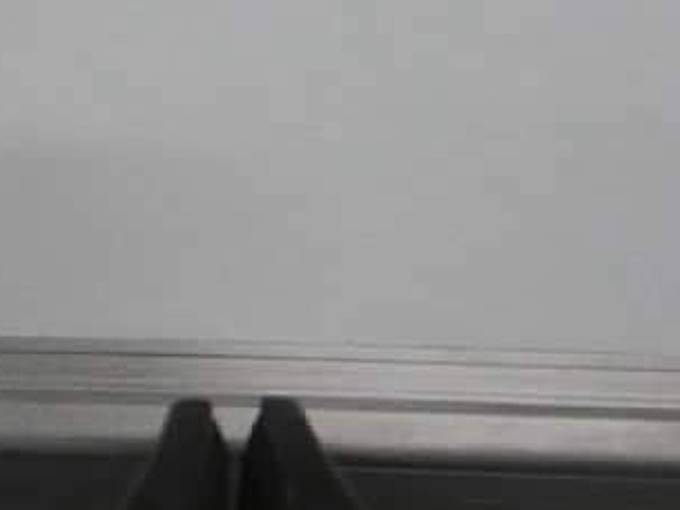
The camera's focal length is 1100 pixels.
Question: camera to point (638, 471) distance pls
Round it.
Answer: Around 19 cm.

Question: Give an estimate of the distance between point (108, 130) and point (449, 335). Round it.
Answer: Around 7 cm.

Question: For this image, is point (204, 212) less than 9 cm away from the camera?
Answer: No.

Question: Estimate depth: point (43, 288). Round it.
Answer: Around 19 cm.

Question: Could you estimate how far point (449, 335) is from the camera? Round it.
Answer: Around 19 cm.

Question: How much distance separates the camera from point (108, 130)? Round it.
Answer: Around 19 cm.

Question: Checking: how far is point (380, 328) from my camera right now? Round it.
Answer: Around 19 cm.

